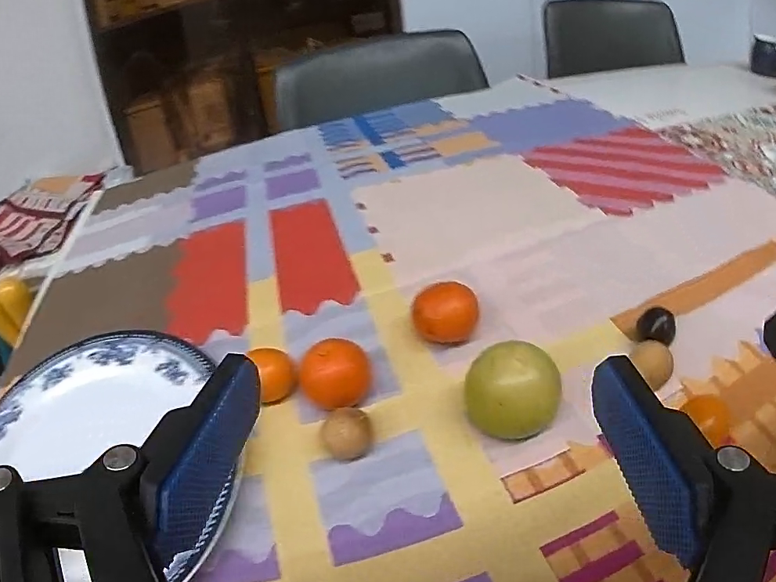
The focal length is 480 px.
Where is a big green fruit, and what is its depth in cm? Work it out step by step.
Position in the image: (511, 379)
Edge pixels: (464, 390), (561, 390)
Span in pixels = 561 − 464 = 97 px
True span ≈ 4.6 cm
Distance = focal length × true span / span in pixels = 480 × 4.6 / 97 = 22.8 cm
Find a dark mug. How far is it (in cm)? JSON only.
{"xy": [768, 58], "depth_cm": 80.2}
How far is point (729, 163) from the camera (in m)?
0.471
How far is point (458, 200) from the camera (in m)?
0.449
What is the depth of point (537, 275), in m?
0.338
